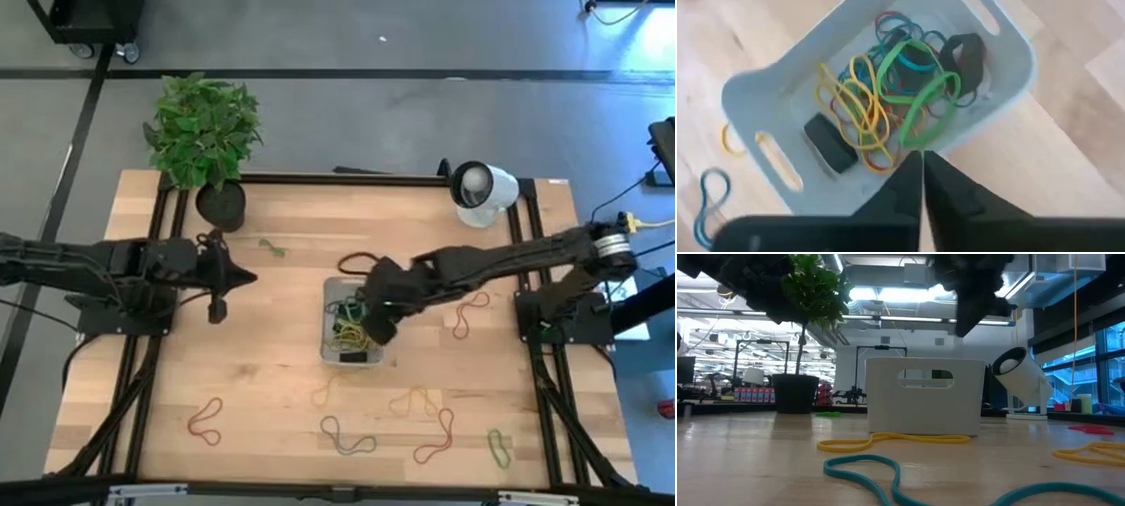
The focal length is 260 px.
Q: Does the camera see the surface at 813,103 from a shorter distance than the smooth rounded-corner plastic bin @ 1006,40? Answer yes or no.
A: no
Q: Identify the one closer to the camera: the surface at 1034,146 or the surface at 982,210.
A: surface at 982,210
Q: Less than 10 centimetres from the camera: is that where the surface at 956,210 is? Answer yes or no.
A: yes
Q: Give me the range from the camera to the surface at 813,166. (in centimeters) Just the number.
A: 23.5
